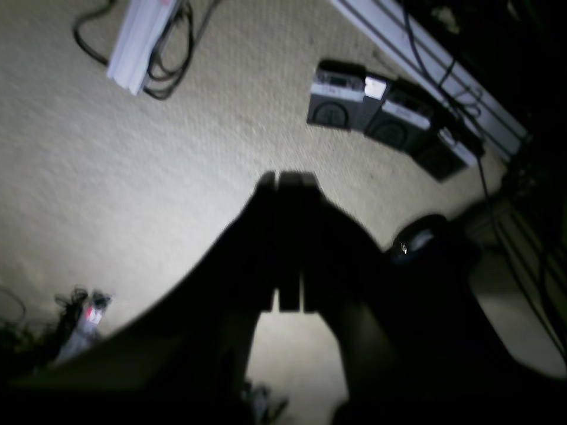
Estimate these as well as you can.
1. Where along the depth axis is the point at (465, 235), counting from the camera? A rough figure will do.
about 77 cm
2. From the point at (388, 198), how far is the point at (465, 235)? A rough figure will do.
about 21 cm
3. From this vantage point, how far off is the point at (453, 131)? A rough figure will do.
about 60 cm
